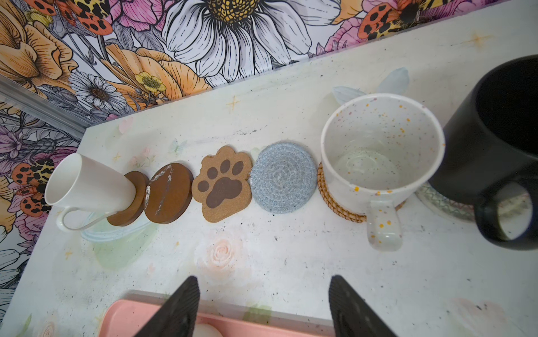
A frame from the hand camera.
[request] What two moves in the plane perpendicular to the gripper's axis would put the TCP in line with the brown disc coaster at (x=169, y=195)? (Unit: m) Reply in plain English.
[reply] To center the brown disc coaster at (x=169, y=195) on the tool axis, the gripper moves 0.169 metres to the left and 0.094 metres down.
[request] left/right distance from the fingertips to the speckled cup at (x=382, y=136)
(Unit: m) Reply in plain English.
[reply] 0.135 metres to the right, approximately.
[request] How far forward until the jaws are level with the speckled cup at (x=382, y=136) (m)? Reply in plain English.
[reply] That'd be 0.145 metres.
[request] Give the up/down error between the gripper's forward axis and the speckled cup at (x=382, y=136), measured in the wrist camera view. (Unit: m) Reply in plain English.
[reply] Just 0.032 metres up.
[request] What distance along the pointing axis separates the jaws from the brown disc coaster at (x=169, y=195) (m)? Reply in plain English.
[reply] 0.235 metres.
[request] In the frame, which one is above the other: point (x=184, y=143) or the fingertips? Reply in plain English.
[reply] Point (x=184, y=143) appears above the fingertips in the frame.
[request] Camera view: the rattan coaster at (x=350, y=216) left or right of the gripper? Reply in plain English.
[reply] I'm going with right.
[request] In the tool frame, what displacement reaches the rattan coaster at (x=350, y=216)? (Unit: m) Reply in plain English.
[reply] The TCP reaches the rattan coaster at (x=350, y=216) after a tool-frame translation of 0.109 metres to the right, 0.057 metres down and 0.125 metres forward.
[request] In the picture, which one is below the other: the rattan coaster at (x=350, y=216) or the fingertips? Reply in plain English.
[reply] In the picture, the fingertips are below the rattan coaster at (x=350, y=216).
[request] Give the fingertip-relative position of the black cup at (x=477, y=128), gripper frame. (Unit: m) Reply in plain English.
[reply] 0.156 metres to the right, 0.057 metres up and 0.074 metres forward to reach the black cup at (x=477, y=128).
